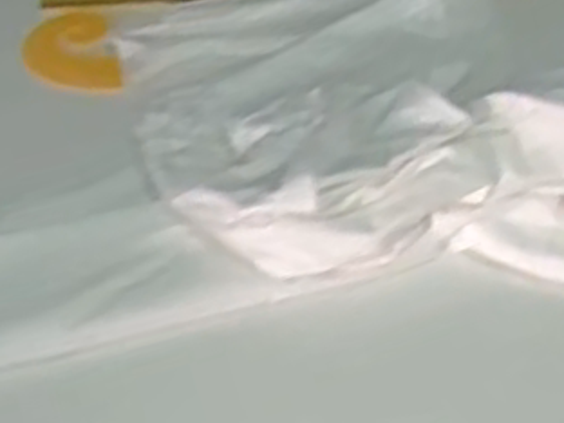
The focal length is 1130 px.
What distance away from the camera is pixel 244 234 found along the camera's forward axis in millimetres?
819

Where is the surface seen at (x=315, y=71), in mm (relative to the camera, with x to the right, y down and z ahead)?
(30, -123, 1010)

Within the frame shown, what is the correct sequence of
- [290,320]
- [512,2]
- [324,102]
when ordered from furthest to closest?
[512,2]
[324,102]
[290,320]

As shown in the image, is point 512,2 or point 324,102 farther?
point 512,2

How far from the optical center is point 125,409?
0.767 m

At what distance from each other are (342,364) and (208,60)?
36.4cm

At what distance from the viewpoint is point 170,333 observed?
803mm

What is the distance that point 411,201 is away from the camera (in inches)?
31.78

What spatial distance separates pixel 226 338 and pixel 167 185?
0.163m

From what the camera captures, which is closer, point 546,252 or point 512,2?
point 546,252

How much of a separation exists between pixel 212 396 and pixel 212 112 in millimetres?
261

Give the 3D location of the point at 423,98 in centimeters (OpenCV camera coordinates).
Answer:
(10.4, -8.2, 83.3)

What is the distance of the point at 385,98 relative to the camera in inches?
33.28

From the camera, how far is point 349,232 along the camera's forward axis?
802 millimetres

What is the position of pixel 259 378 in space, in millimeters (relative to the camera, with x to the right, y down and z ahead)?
(-16, 115, 771)

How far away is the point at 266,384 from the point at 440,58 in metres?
0.324

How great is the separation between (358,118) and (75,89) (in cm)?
31.7

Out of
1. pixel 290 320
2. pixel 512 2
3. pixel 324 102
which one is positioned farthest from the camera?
pixel 512 2

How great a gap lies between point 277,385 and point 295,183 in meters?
0.142

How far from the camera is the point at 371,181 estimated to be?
81.0 cm

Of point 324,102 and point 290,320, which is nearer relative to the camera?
point 290,320

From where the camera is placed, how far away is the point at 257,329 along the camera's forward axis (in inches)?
31.35

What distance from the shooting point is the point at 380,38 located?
1012 mm
